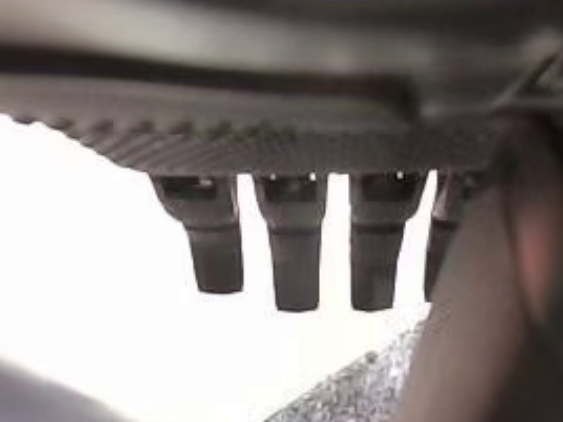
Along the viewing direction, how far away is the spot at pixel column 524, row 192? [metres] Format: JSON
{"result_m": 0.083}
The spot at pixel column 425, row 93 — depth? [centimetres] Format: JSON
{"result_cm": 7.7}
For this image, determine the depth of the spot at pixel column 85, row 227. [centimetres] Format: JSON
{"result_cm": 58.8}
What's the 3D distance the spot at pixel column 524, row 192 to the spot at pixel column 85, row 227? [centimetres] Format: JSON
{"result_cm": 54.5}
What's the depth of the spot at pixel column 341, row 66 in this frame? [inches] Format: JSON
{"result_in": 2.9}
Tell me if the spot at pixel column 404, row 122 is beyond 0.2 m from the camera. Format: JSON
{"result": false}
